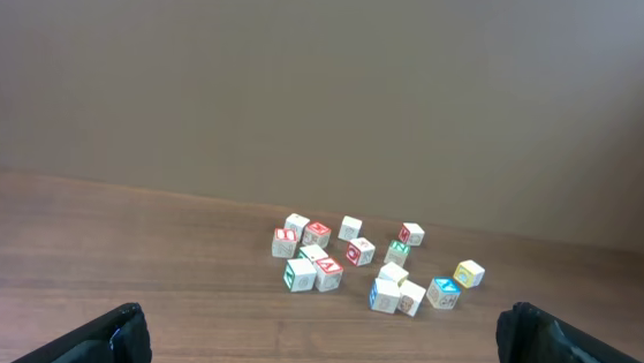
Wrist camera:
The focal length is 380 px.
What is the depth value of the spot at [216, 85]?
Answer:
I'd say 22.7 inches.
What is the depth value of the spot at [316, 39]?
Answer:
I'd say 22.6 inches.
What is the depth value of the spot at [243, 211]?
Answer:
I'd say 24.7 inches.
What is the depth value of the spot at [531, 46]?
Answer:
I'd say 24.9 inches.
What is the depth value of the spot at [618, 65]?
Answer:
I'd say 26.6 inches.
